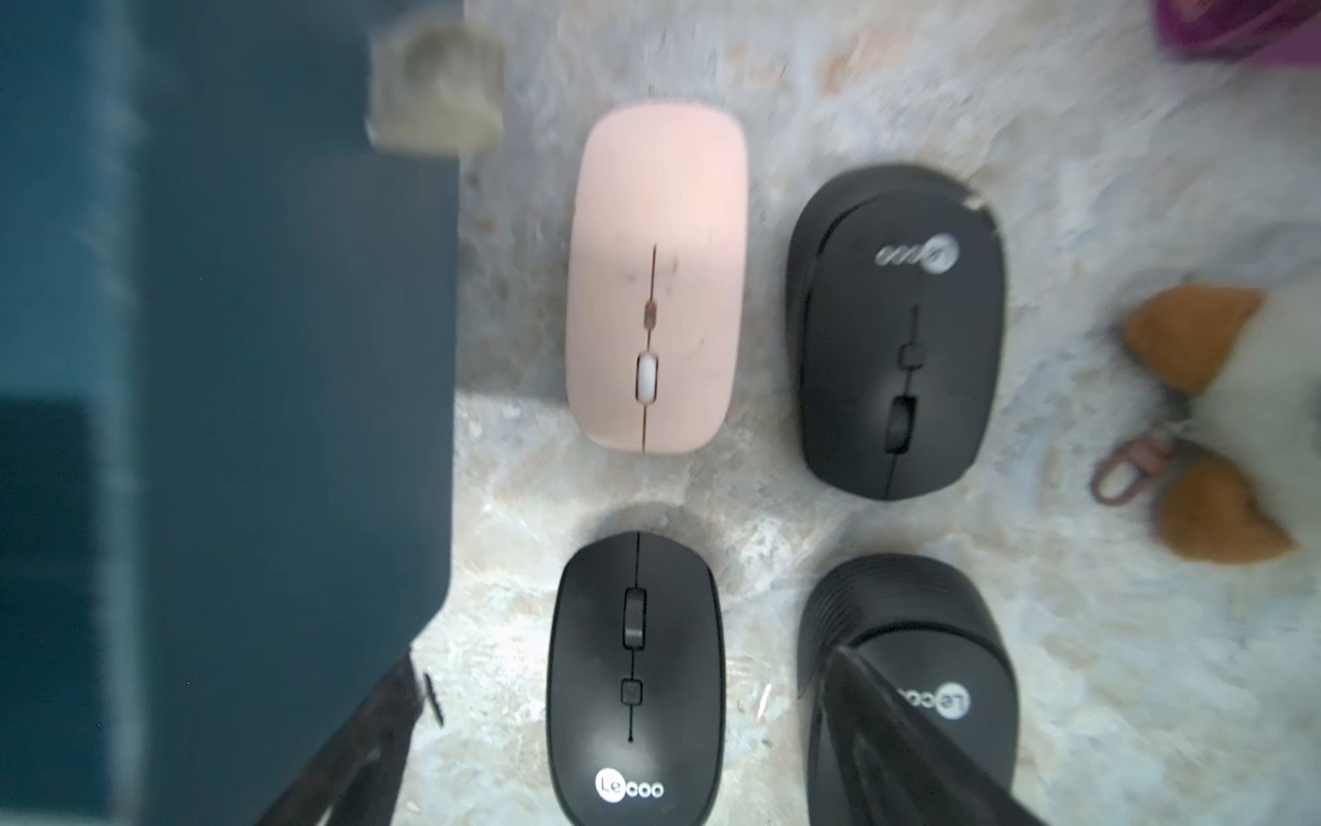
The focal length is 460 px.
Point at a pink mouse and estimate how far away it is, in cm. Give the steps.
Position in the image: (658, 286)
Endpoints: (567, 271), (744, 283)
Apparent size = sqrt((744 - 567)^2 + (283 - 271)^2) = 177 px
Actual size: about 5.6 cm
Depth = focal length * actual size / apparent size = 460 * 5.6 / 177 = 14.6 cm
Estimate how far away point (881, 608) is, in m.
0.138
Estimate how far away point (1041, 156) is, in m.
0.155
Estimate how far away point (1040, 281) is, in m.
0.155
